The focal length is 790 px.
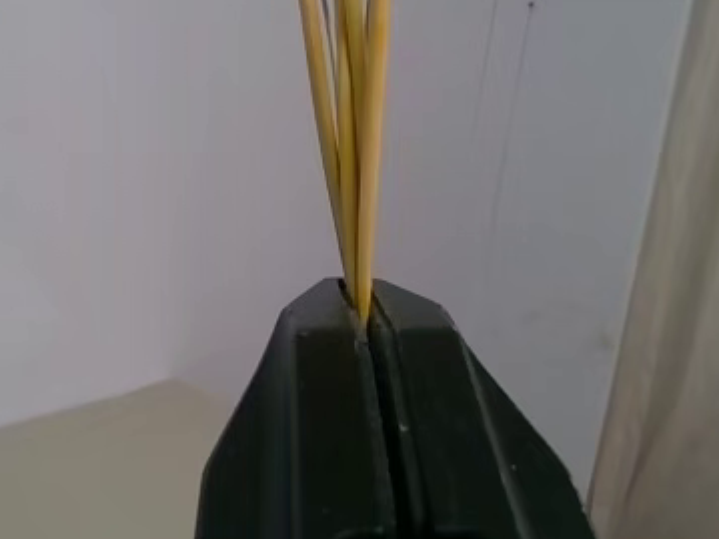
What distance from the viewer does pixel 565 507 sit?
0.065 meters

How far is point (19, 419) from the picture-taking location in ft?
2.082

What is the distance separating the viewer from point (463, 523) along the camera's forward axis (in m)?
0.061

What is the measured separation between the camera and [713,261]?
4.199ft

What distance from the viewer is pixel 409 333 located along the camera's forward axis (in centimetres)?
7.7

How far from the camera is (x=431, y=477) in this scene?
0.064 m

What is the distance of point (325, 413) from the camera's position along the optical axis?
0.224ft

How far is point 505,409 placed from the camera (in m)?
0.072

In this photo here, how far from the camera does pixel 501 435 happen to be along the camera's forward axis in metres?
0.069
